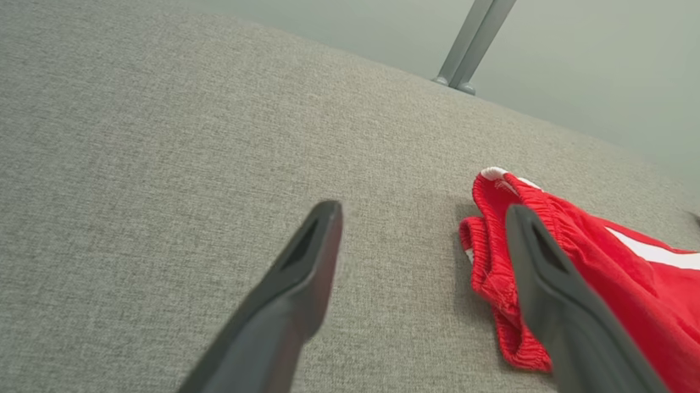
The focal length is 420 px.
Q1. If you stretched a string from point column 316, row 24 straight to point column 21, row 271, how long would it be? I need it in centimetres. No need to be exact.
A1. Approximately 58 cm.

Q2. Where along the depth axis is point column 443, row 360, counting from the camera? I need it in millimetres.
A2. Point column 443, row 360 sits about 206 mm away.

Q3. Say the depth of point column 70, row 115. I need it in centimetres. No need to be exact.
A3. Depth: 24 cm.

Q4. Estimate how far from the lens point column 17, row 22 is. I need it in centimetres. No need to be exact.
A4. Looks like 28 cm.

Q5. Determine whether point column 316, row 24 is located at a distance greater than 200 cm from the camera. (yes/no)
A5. no

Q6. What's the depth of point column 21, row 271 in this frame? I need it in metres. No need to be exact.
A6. About 0.18 m.

